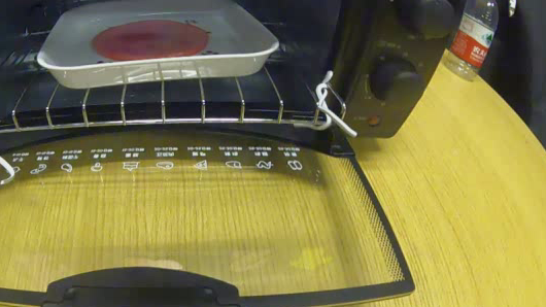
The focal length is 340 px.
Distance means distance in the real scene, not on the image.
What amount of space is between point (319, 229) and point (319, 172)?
0.170ft

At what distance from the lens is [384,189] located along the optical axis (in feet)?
0.839

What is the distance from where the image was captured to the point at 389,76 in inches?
8.37

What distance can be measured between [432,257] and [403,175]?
8.0 cm

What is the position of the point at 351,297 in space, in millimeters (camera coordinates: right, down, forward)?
(38, 67, 132)

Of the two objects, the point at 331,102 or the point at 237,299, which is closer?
the point at 237,299

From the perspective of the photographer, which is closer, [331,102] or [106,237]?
[106,237]

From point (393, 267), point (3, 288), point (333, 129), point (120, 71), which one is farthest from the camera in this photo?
point (333, 129)

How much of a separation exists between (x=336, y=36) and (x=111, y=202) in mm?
187

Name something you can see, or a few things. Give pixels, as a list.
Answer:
- flat dark-red round slice (149, 39)
- wire rack (146, 100)
- wooden table (455, 260)

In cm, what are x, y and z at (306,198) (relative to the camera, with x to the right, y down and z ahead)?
(2.3, 3.3, 22.4)

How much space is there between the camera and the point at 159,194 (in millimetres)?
200

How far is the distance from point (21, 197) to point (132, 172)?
0.079m

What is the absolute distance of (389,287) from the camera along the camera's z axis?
13.9 centimetres

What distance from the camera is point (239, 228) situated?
0.638ft

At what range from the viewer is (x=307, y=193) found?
0.227 m

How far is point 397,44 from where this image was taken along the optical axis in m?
0.199

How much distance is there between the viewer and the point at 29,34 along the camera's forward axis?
23.2 centimetres
